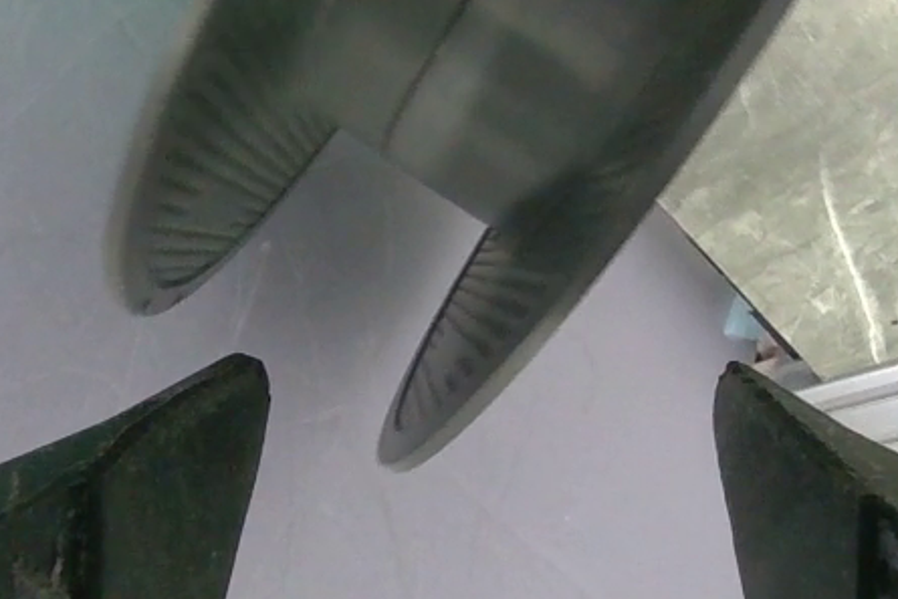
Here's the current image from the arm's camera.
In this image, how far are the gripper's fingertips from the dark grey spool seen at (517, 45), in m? 0.071
